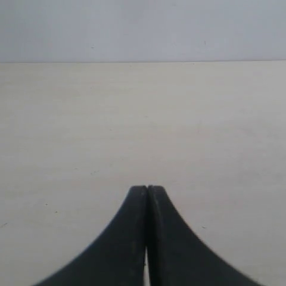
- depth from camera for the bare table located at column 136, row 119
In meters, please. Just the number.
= 0.484
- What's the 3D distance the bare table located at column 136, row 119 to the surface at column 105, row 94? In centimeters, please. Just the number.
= 9.9
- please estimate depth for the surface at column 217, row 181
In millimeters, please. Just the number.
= 374
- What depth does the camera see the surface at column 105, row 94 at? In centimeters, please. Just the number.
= 54.5
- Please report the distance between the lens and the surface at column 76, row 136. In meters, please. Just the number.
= 0.443
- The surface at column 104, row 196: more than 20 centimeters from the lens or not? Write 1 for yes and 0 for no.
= 1
